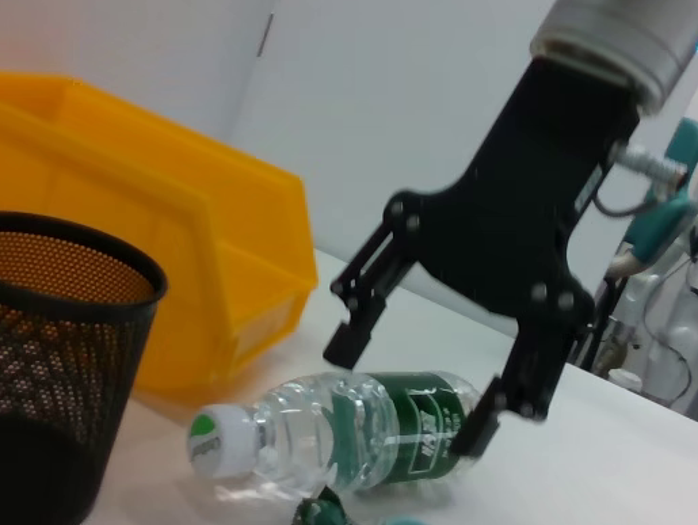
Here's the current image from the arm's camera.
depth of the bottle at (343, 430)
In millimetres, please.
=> The depth is 395 mm.
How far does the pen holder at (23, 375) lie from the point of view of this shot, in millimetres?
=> That's 293 mm.
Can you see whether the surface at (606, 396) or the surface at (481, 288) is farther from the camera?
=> The surface at (606, 396) is deeper.
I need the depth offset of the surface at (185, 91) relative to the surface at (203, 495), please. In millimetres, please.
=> Roughly 358 mm farther from the camera.
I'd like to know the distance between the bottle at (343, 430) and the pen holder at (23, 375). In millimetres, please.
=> That's roughly 157 mm.
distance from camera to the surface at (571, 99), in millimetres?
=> It's about 316 mm away.
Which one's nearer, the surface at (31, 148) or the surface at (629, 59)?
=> That would be the surface at (629, 59).
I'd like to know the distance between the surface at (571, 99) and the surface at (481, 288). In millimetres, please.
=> 79 mm or so.
